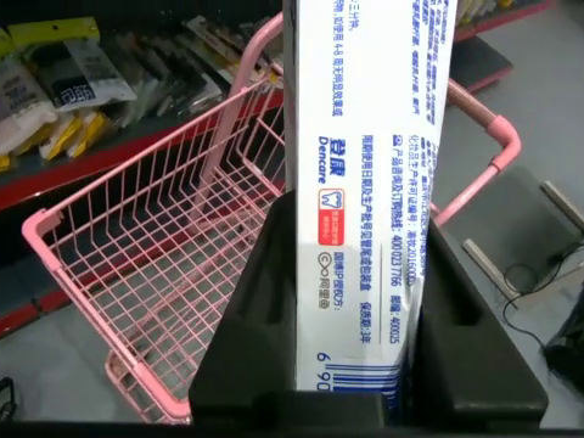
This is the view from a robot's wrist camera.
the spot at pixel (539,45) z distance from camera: 2780 millimeters
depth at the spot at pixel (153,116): 891 millimeters
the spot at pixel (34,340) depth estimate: 1067 millimeters
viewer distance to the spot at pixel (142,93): 852 millimeters
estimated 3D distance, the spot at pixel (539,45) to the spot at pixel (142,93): 3020 millimeters
